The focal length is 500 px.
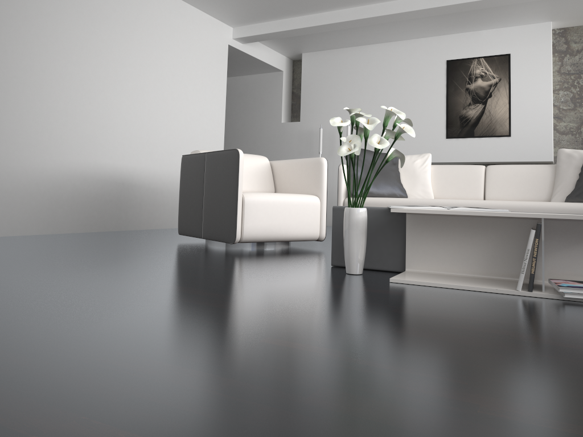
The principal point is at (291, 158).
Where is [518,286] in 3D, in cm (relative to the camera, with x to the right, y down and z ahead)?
(87, 49, 193)

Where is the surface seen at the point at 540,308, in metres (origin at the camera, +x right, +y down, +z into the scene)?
(0.84, 0.51, 1.69)

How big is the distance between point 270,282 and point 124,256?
108 cm

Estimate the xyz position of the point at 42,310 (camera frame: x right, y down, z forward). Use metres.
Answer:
(-0.71, 0.44, 1.43)

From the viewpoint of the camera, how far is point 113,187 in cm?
466

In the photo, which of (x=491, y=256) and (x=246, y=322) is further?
(x=491, y=256)

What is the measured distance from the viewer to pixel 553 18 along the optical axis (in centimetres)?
572

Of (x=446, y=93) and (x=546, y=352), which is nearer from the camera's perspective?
(x=546, y=352)

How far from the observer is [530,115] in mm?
5836

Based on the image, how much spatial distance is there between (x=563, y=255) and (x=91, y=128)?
12.5ft

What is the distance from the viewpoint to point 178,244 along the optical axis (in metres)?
3.52

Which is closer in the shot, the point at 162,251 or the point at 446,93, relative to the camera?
the point at 162,251

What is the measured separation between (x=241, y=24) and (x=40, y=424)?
5894mm

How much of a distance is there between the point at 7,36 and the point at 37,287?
274 centimetres

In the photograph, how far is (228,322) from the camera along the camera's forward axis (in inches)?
53.5

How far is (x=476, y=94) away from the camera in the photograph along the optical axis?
6.14 m

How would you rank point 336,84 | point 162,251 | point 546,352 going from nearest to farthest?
point 546,352, point 162,251, point 336,84

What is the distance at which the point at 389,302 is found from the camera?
1702 millimetres

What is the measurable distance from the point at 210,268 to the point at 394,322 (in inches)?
46.4

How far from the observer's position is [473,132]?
6.12 meters

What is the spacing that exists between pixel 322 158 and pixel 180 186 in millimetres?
1113

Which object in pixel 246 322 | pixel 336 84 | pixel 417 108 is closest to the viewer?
pixel 246 322

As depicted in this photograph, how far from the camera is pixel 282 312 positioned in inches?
59.5
